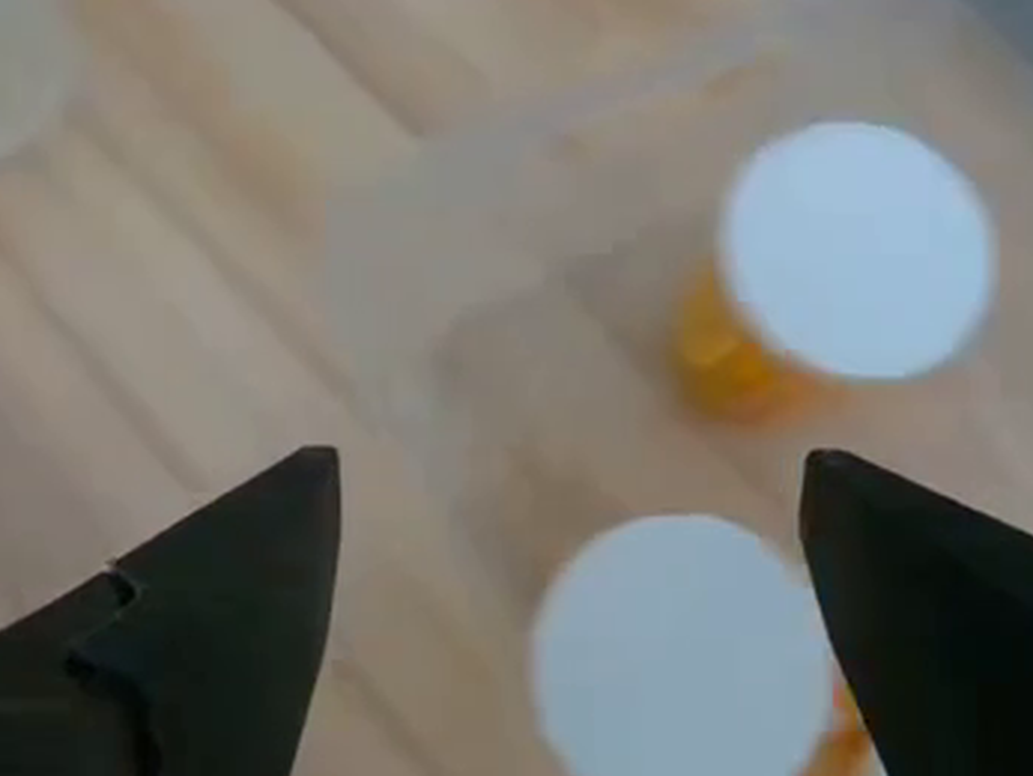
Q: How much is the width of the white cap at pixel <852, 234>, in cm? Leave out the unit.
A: 4.5
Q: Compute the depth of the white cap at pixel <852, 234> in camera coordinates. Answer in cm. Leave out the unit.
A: 16.0
